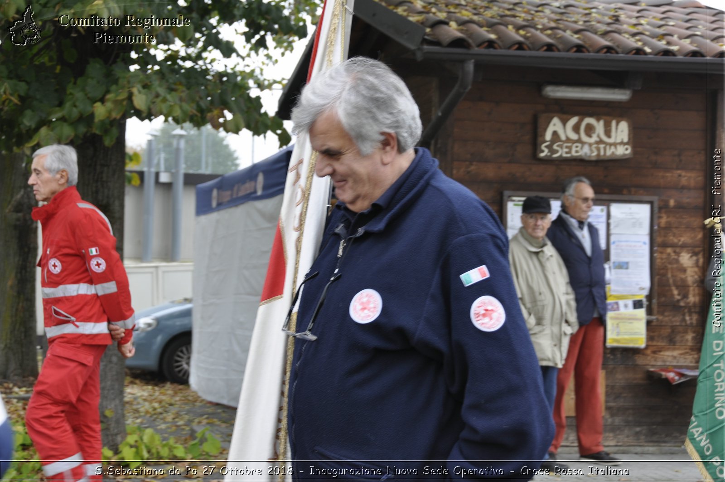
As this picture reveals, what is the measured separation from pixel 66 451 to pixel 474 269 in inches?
128

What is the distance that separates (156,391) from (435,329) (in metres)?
8.41

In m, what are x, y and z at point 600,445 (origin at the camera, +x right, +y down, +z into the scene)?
(1.88, 1.61, 5.92)

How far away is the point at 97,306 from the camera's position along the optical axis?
4.36m

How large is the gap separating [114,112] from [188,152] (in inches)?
2679

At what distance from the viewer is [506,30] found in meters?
5.68

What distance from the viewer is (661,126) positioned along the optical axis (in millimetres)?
6484

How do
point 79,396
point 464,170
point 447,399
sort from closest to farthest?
point 447,399 → point 79,396 → point 464,170

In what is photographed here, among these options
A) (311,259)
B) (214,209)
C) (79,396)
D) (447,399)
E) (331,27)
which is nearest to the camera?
(447,399)

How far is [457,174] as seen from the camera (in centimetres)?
609

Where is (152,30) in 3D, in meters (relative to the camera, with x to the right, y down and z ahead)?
(-1.41, -1.42, 5.02)

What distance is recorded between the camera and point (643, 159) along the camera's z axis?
6.44m

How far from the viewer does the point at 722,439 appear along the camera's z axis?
2912 mm

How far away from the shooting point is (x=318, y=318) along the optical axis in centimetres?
195

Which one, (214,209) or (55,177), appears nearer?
(55,177)

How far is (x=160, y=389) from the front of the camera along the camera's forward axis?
9648 mm

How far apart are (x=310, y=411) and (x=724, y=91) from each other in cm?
582

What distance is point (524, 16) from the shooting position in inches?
247

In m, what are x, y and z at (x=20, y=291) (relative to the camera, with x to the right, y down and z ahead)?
(-4.04, 0.60, 8.83)

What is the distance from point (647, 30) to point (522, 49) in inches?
59.8

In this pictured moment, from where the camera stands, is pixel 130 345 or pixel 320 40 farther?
pixel 130 345

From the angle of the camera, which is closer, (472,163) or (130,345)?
(130,345)

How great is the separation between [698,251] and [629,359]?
1119 mm
